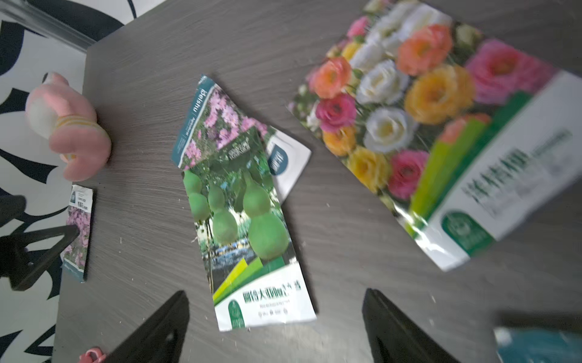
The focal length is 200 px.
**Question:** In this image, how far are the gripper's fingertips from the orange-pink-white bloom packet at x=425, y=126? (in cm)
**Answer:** 14.0 cm away.

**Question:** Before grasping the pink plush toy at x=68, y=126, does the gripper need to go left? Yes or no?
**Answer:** Yes

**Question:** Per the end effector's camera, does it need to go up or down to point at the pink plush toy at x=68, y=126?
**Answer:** Up, in its own frame.

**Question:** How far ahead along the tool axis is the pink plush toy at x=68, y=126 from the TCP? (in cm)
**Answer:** Around 25.7 cm to go.

